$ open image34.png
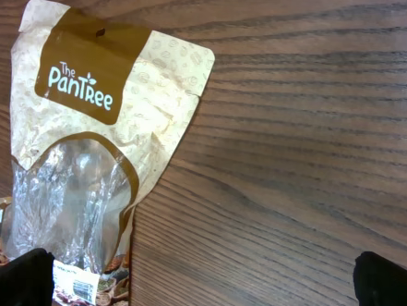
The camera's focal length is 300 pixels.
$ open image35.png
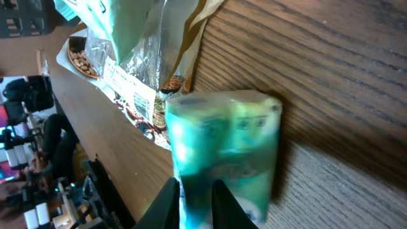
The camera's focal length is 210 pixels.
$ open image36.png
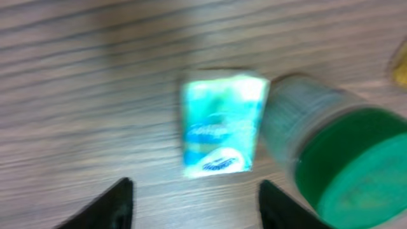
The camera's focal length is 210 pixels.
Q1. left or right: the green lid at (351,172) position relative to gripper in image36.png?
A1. right

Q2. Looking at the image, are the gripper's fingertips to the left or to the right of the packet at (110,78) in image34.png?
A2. right

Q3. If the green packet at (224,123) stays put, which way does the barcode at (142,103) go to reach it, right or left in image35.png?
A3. right

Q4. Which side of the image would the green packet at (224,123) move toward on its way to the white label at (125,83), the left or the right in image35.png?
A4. left

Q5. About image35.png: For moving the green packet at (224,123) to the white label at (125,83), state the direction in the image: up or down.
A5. up

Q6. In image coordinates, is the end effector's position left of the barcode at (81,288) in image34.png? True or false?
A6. false

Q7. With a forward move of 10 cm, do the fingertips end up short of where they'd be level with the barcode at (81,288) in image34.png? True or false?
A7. false

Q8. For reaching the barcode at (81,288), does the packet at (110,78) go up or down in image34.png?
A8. down

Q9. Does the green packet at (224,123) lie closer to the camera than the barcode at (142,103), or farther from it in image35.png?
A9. closer

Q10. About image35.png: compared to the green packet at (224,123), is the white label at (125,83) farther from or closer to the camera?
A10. farther

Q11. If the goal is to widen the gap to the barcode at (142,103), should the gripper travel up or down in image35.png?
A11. down

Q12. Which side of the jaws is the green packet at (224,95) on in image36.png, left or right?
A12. right

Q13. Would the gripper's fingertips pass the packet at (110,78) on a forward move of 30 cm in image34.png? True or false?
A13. true

